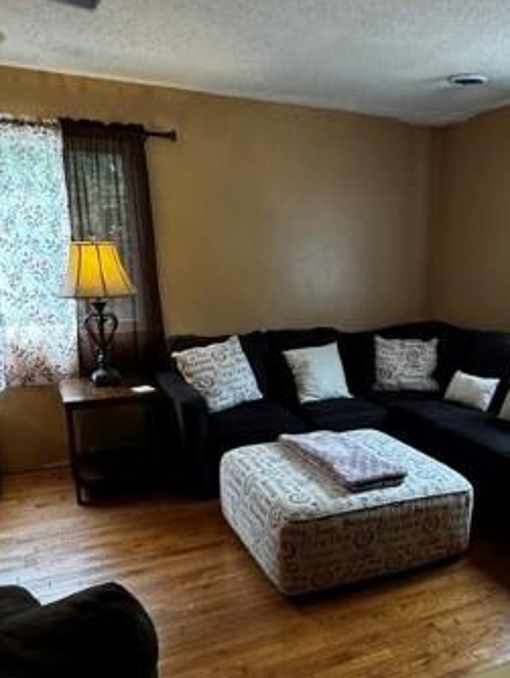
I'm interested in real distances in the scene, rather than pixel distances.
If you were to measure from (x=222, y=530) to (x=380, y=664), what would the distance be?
53.5 inches

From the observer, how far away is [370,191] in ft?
16.2

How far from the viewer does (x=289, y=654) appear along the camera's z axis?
87.3 inches

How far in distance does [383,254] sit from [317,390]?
1391mm

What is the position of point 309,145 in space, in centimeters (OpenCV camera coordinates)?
(43, -130, 472)

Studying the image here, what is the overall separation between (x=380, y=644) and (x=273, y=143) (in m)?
3.40

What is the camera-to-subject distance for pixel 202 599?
265 centimetres

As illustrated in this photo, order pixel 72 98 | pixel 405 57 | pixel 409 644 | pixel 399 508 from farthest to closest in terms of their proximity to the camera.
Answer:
pixel 72 98
pixel 405 57
pixel 399 508
pixel 409 644

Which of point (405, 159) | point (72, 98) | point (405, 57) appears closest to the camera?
point (405, 57)

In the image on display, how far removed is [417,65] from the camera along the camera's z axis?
359 centimetres

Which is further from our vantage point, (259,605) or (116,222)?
(116,222)

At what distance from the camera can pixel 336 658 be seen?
2.16 metres

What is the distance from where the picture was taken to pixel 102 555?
313 centimetres

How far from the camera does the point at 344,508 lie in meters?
2.57

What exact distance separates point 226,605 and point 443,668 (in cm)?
94

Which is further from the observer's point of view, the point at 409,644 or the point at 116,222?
the point at 116,222

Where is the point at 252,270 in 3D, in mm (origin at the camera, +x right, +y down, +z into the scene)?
(33, -432, 4650)

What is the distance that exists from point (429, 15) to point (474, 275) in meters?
2.18

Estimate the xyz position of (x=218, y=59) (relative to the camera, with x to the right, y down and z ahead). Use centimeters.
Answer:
(-14, -143, 374)

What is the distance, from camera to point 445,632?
2255 mm

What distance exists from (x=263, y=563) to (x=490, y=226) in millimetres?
2933

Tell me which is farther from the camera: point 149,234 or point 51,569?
point 149,234

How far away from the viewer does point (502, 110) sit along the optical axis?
14.4ft
